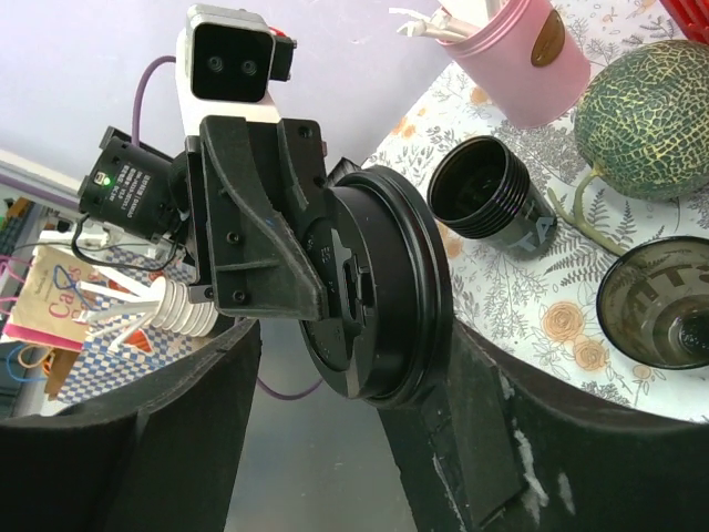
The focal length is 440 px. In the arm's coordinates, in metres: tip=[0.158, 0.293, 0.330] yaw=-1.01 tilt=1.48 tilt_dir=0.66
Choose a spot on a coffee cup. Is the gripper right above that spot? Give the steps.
Coffee cup: pixel (649, 305)
Going straight down, the gripper lands at: (351, 327)
Gap right in the image: about 0.040 m
Gap up in the image: about 0.098 m
Image right, in the arm's axes = (cos(yaw), sin(yaw)) = (cos(-1.01), sin(-1.01)) = (0.532, -0.847)
Image up, in the arm's axes = (-sin(yaw), cos(yaw)) = (0.847, 0.532)
Move = gap right * image right + gap up * image up = 0.040 * (0.532, -0.847) + 0.098 * (0.847, 0.532) = (0.104, 0.018) m
Target = tip + move = (0.158, 0.293) + (0.104, 0.018) = (0.262, 0.311) m
Length of the move = sqrt(0.104^2 + 0.018^2) = 0.106 m
Lined up (within 0.02 m)? 0.106 >= 0.02, so no
